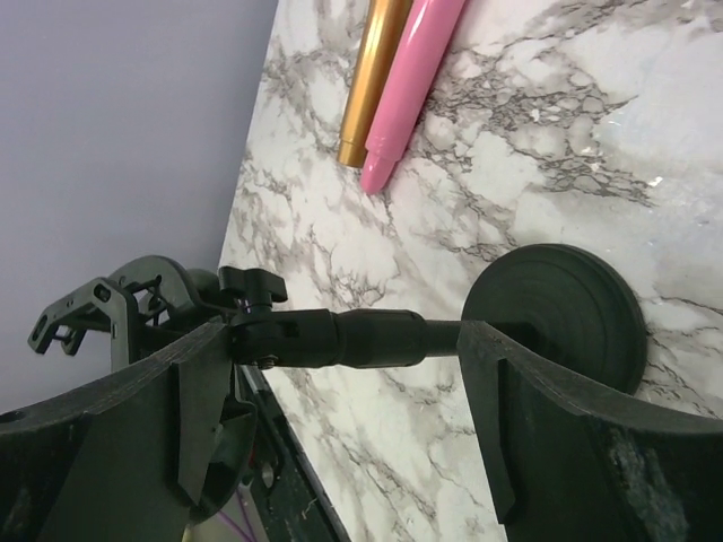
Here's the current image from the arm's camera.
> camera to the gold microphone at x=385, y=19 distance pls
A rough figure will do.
0.35m
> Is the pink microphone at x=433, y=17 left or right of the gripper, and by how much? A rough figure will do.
0.06m right
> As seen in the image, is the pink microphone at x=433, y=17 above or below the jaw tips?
Above
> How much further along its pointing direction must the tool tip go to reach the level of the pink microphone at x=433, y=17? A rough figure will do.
0.25m
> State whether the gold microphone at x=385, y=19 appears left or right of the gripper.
Right
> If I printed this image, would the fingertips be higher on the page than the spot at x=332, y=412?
Yes
